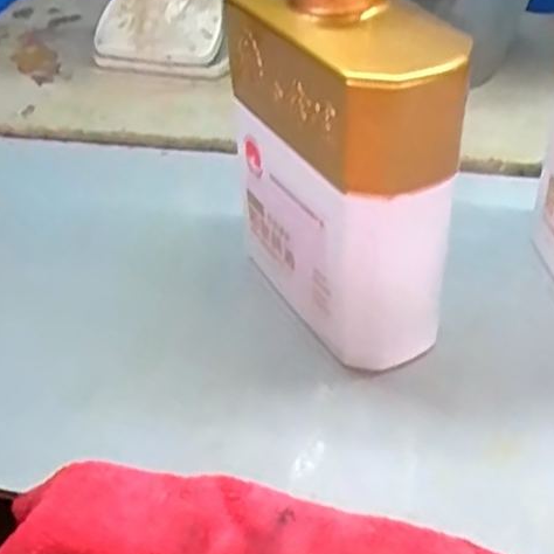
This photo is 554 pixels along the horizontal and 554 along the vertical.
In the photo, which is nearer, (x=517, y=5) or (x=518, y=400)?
(x=518, y=400)

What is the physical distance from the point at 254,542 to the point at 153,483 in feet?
0.125

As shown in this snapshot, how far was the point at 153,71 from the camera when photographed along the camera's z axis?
491 mm

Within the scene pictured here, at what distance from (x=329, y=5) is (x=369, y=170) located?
0.059 meters

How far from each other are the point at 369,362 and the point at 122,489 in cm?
11.5

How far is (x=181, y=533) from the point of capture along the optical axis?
244mm

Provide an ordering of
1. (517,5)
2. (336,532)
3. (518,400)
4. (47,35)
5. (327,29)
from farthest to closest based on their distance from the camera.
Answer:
(47,35) > (517,5) > (518,400) > (327,29) > (336,532)

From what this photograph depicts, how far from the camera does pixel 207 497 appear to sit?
0.826 ft

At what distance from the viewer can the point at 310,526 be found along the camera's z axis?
0.239 m

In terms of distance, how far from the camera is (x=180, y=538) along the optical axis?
24.3 cm

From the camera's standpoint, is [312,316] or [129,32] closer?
[312,316]

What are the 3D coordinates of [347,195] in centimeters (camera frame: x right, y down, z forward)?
(2.4, -2.8, 26.4)

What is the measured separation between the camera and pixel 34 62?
20.37 inches

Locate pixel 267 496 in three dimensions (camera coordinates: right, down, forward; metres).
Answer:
(-0.003, 0.072, 0.250)

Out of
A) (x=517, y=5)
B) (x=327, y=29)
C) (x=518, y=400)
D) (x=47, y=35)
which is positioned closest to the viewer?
(x=327, y=29)

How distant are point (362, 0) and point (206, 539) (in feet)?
0.618

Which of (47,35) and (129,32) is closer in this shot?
(129,32)

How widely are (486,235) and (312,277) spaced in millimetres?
114

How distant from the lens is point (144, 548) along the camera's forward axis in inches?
9.47

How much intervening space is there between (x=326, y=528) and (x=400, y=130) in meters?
0.130

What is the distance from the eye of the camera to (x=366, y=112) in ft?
0.798

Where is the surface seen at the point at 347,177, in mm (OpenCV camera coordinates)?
(24, -34, 260)

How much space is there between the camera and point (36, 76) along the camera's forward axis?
0.505m
